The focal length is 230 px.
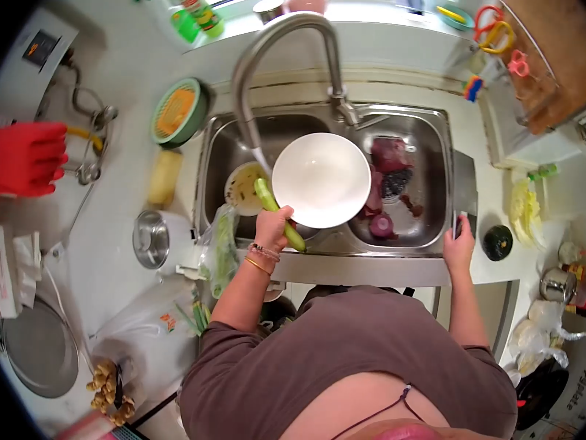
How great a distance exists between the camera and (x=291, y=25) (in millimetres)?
210

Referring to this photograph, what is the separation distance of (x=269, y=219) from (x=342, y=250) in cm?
22.6

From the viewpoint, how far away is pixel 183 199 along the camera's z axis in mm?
658

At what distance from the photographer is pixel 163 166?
2.037 ft

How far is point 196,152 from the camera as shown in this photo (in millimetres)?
674

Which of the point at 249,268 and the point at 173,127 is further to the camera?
the point at 173,127

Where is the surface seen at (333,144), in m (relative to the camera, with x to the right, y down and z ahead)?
(0.088, -0.165, 0.470)

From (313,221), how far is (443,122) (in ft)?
1.602

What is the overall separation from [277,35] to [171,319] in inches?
30.65

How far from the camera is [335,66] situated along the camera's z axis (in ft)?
1.187

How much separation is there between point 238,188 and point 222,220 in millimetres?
161

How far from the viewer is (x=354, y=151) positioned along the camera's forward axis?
1.506 feet

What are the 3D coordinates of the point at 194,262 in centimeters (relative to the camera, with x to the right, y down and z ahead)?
(-30.5, 13.2, 63.9)

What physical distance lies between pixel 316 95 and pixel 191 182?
48.2 cm

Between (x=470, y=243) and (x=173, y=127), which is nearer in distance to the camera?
(x=470, y=243)

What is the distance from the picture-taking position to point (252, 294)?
15.52 inches

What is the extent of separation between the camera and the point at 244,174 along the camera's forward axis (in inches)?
30.18

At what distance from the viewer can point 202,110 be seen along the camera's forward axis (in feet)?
1.883

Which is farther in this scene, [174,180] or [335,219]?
[174,180]

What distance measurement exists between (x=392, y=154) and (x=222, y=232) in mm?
542

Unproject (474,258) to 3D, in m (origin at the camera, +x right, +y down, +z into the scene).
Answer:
(0.498, 0.111, 0.467)
